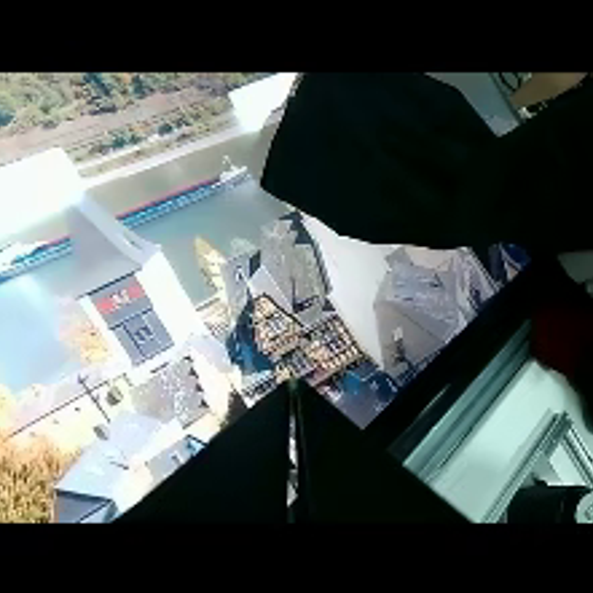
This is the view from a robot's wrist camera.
1. Find the depth of pixel (395, 422). (in centimeters) Answer in JSON.
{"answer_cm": 73}
2. Please determine how far apart pixel (175, 385) and pixel (65, 277) are. (in centimeters) Answer in JSON.
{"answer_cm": 13}
3. Estimate the distance that separates pixel (395, 422) and pixel (307, 366). (in centimeters) Answer in JSON.
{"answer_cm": 14}
4. For this image, determine the depth of pixel (543, 393). (in centimeters) Answer in JSON.
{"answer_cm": 91}
5. How far is pixel (65, 277) from me, looking through this camera? (in centimeters) Answer in JSON.
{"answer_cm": 54}
